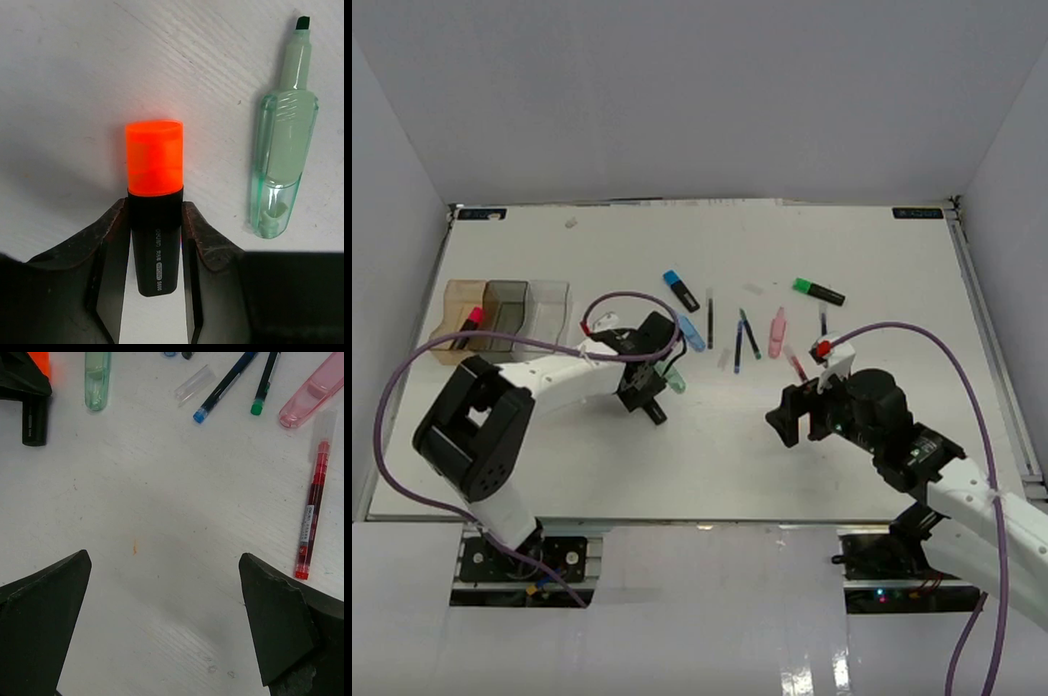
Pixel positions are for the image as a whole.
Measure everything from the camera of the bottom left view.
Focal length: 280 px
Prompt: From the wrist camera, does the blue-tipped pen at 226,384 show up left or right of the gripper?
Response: Relative to my fingers, the blue-tipped pen at 226,384 is on my right.

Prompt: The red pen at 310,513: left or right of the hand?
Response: Compared with the jaws, the red pen at 310,513 is off to the right.

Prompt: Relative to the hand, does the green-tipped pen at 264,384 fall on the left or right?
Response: Measured against the claw, the green-tipped pen at 264,384 lies right.

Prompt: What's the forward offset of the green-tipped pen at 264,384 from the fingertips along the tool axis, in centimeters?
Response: In the gripper's forward direction, the gap from the tips to the green-tipped pen at 264,384 measures 17.3 centimetres.

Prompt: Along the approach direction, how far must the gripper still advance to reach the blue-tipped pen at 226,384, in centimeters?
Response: Depth-wise, along the approach, the blue-tipped pen at 226,384 lies in front of the fingers by 18.2 centimetres.

